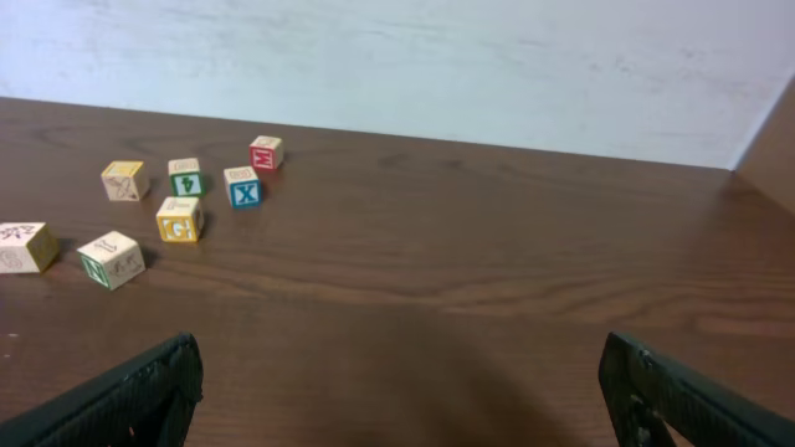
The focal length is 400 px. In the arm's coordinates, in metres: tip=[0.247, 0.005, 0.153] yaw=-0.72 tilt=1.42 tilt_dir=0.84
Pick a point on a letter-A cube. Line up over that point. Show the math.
Letter-A cube: pixel (29, 243)
Spot straight below the gripper: below the image
Gap right in the image ≈ -0.272 m
Gap up in the image ≈ 0.182 m
Image right, in the arm's axes = (cos(yaw), sin(yaw)) = (cos(-0.72), sin(-0.72)) = (0.752, -0.659)
Image up, in the arm's axes = (-sin(yaw), cos(yaw)) = (0.659, 0.752)
Move = gap right · image right + gap up · image up = -0.272 · (0.752, -0.659) + 0.182 · (0.659, 0.752) = (-0.085, 0.316) m
New position = tip + move = (0.247, 0.005) + (-0.085, 0.316) = (0.162, 0.321) m
Length of the move = √((-0.085)² + 0.316²) = 0.327 m
Lined up before the move (within 0.02 m)? 0.327 ≥ 0.02, so no
